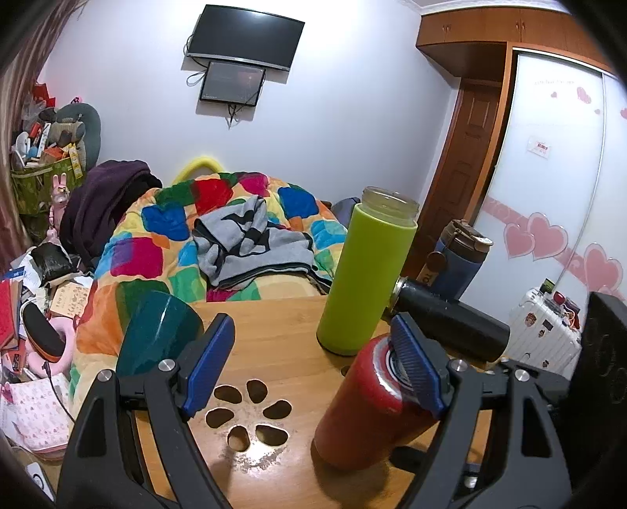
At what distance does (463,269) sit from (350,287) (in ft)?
0.656

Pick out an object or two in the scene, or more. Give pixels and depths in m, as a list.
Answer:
- teal cup (156, 332): 0.155 m
- black flask (451, 325): 0.281 m
- blue tumbler (459, 258): 0.301 m
- tall green bottle (363, 275): 0.214 m

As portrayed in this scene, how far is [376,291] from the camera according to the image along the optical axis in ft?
0.725

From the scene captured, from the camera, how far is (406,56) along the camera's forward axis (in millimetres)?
1542

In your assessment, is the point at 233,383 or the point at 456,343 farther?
the point at 456,343

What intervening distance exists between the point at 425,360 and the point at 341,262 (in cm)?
15.7

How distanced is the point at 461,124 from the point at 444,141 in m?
0.296

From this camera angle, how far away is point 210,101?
4.272ft

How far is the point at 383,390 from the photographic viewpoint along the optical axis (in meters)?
0.091

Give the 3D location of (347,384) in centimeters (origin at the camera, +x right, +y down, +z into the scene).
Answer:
(1.8, 6.9, 11.3)

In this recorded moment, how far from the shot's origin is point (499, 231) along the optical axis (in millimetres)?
1147

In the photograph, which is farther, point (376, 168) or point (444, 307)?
point (376, 168)

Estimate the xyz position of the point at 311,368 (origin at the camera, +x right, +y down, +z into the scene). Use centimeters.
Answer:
(-0.2, 12.2, 23.7)

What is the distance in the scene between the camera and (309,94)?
5.020 ft

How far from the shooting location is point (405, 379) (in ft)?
0.313

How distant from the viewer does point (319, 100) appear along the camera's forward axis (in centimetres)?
157.9

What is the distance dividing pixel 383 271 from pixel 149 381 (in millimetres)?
194

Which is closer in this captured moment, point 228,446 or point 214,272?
point 228,446
